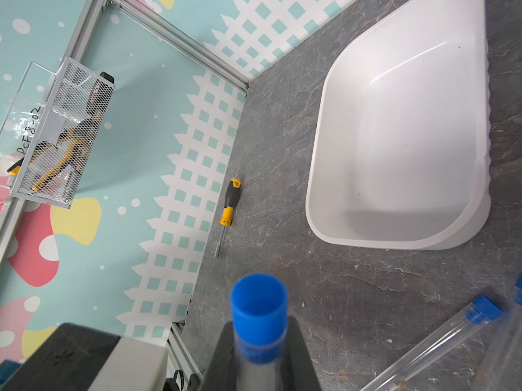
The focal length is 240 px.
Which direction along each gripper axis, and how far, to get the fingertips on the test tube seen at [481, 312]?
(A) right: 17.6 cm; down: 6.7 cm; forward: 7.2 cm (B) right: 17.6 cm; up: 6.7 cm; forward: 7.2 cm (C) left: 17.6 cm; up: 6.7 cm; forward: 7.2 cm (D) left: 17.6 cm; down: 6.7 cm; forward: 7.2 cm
A
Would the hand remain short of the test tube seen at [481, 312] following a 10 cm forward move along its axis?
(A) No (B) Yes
A
